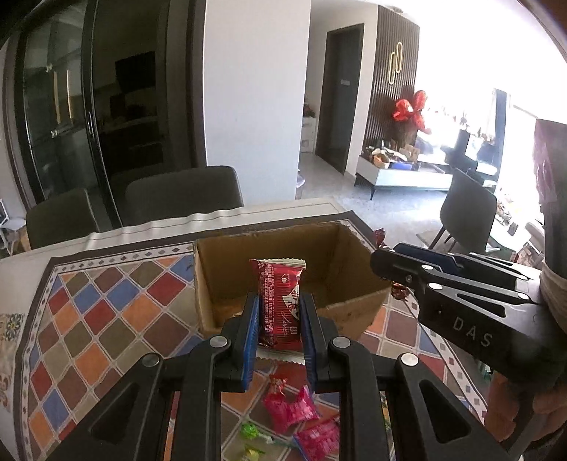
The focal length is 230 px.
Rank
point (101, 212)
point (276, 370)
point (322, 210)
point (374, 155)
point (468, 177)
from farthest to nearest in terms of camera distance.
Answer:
point (374, 155) → point (101, 212) → point (468, 177) → point (322, 210) → point (276, 370)

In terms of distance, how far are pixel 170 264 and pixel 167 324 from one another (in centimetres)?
16.0

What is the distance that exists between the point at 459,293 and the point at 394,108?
281.0cm

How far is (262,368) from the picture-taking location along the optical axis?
0.956 feet

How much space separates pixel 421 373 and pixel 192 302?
1.334 ft

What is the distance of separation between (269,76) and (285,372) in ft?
4.442

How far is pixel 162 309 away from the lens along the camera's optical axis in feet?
1.200

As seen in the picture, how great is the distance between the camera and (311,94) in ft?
10.553

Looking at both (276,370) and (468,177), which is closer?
(276,370)

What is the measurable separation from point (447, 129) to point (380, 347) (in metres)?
3.580

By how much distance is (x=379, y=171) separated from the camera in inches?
84.38

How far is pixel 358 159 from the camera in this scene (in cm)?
243.4

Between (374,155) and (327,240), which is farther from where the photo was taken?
(374,155)

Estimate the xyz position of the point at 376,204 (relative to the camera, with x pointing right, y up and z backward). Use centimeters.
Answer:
(101.6, 28.6, -231.1)

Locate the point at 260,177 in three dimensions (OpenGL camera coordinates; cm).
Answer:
(-14.9, 35.1, -146.0)

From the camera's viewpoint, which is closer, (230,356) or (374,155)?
(230,356)

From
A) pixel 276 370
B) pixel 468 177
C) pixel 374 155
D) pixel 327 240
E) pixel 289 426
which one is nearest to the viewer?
pixel 289 426

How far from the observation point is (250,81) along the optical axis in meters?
1.067

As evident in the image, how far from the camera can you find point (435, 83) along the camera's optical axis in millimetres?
2016

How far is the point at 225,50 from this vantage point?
90.9 cm

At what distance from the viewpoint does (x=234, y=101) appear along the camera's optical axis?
1.114m

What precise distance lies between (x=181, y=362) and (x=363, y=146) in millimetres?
2720

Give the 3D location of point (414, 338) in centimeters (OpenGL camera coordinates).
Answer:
(25.0, -20.0, -34.0)
